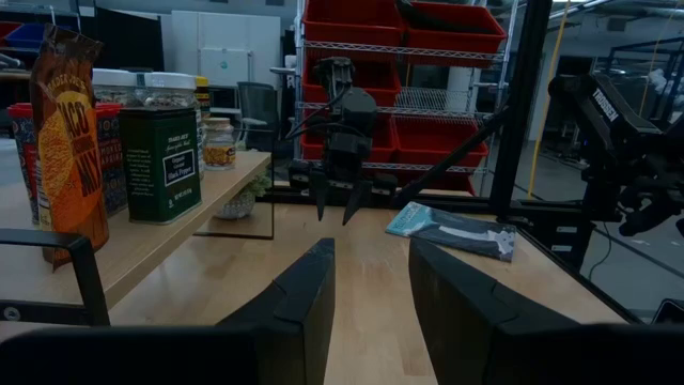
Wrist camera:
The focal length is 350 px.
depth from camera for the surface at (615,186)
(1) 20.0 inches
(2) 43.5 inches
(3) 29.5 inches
3
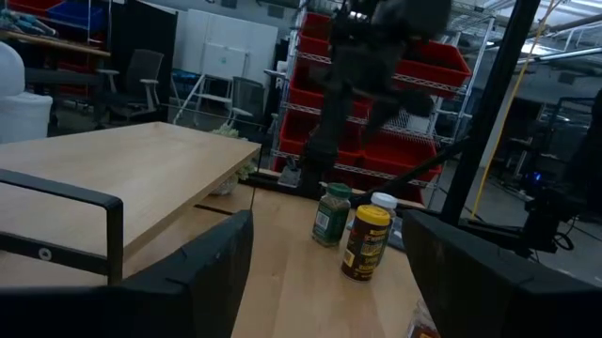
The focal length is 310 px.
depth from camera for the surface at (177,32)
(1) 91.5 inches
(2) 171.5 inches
2
